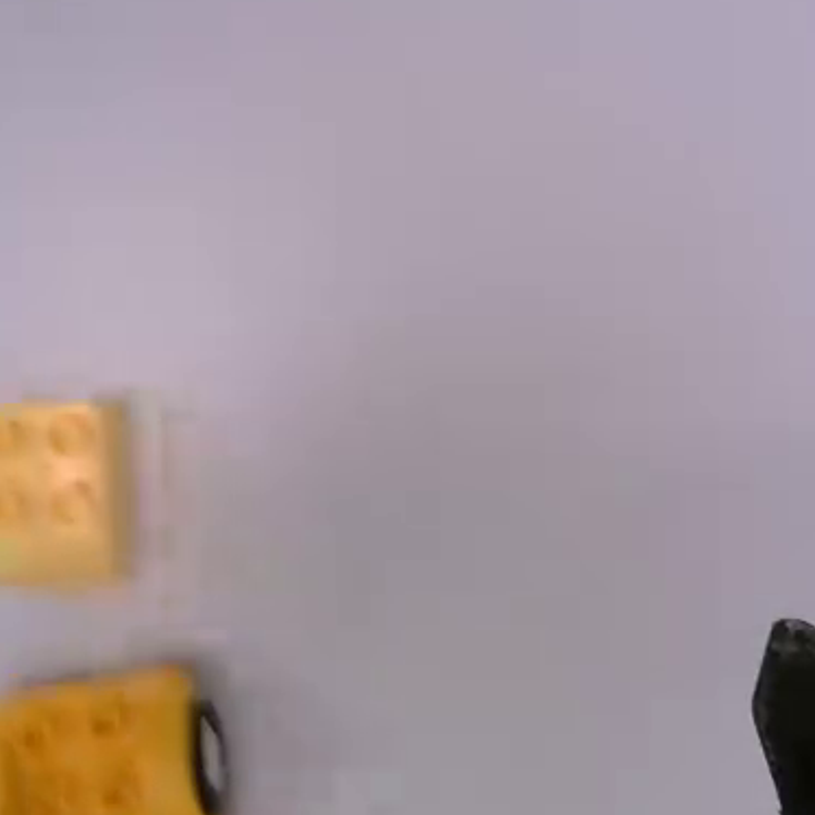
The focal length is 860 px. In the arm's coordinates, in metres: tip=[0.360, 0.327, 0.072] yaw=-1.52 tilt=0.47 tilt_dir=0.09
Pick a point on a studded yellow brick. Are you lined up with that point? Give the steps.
Studded yellow brick: pixel (55, 493)
Where the gripper would land: (353, 518)
Offset right in the image ≈ -0.064 m
Offset up in the image ≈ 0.009 m
Image right, in the arm's axes = (cos(yaw), sin(yaw)) = (cos(-1.52), sin(-1.52)) = (0.051, -0.999)
Image up, in the arm's axes = (-sin(yaw), cos(yaw)) = (0.999, 0.051)
Move = offset right × image right + offset up × image up = -0.064 × (0.051, -0.999) + 0.009 × (0.999, 0.051) = (0.006, 0.064) m
Goal = tip + move = (0.360, 0.327) + (0.006, 0.064) = (0.366, 0.391) m
Distance to move = √(0.006² + 0.064²) = 0.064 m
Lined up (within 0.02 m)? 0.064 ≥ 0.02, so no
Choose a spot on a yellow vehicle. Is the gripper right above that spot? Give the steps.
Yellow vehicle: pixel (92, 783)
Where the gripper would land: (353, 518)
Offset right in the image ≈ -0.056 m
Offset up in the image ≈ -0.052 m
Image right, in the arm's axes = (cos(yaw), sin(yaw)) = (cos(-1.52), sin(-1.52)) = (0.051, -0.999)
Image up, in the arm's axes = (-sin(yaw), cos(yaw)) = (0.999, 0.051)
Move = offset right × image right + offset up × image up = -0.056 × (0.051, -0.999) + (-0.052) × (0.999, 0.051) = (-0.055, 0.053) m
Goal = tip + move = (0.360, 0.327) + (-0.055, 0.053) = (0.305, 0.380) m
Distance to move = √((-0.055)² + 0.053²) = 0.076 m
Lined up (within 0.02 m)? 0.076 ≥ 0.02, so no
